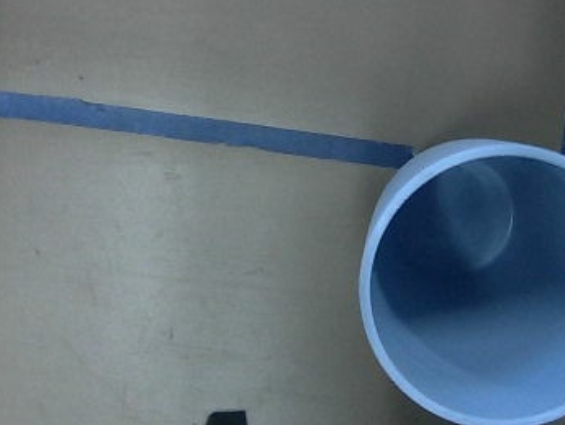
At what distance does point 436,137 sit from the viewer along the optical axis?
0.980ft

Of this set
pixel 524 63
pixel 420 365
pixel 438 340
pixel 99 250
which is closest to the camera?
pixel 420 365

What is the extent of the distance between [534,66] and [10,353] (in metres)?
0.245

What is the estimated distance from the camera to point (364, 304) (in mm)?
206

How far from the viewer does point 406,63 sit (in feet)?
0.966

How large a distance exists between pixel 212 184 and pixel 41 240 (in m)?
0.073

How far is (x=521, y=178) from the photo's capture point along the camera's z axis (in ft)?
0.954

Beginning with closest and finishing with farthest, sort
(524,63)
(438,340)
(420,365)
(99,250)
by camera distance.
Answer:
(420,365) < (438,340) < (524,63) < (99,250)

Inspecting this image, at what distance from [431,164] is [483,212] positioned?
105 mm

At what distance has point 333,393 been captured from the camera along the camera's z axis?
32.4 cm

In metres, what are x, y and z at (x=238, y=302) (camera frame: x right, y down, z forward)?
(-0.018, 0.037, 0.320)

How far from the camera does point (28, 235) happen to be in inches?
12.70

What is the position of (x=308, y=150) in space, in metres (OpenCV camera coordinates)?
(0.011, -0.025, 0.304)

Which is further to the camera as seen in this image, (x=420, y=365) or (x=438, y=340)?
(x=438, y=340)

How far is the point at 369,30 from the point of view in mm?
293

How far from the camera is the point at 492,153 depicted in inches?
7.97

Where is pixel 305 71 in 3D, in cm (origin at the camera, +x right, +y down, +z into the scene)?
(0.9, -5.6, 29.9)

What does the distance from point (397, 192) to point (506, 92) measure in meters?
0.111

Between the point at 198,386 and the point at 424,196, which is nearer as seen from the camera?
the point at 424,196

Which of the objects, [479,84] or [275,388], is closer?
[479,84]

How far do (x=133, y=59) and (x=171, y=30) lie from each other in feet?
0.063

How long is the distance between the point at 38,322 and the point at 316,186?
129mm

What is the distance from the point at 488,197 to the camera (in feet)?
0.989
